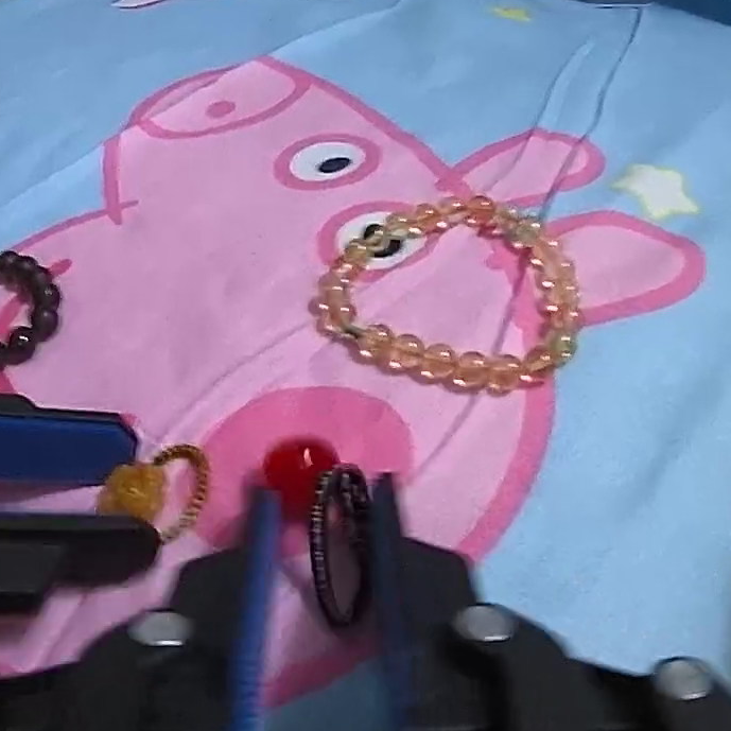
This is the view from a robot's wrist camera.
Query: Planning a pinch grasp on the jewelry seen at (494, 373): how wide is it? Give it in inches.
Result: 2.6in
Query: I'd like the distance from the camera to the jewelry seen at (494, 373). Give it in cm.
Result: 14.3cm
